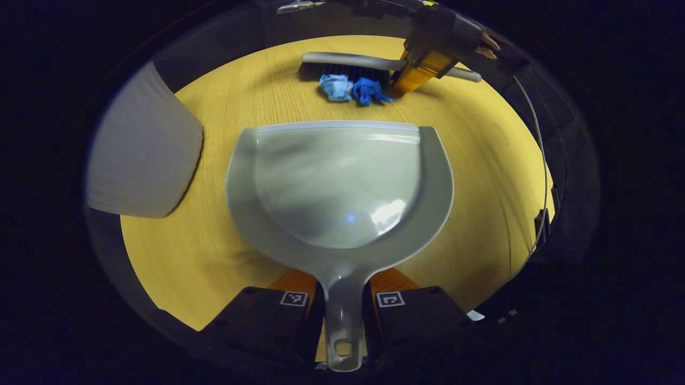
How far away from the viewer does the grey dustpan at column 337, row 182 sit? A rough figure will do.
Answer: 15 cm.
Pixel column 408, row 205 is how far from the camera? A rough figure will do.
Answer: 15 cm.
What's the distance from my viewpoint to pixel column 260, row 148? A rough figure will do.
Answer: 15 cm.
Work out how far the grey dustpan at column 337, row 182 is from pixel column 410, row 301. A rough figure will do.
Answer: 12 cm.
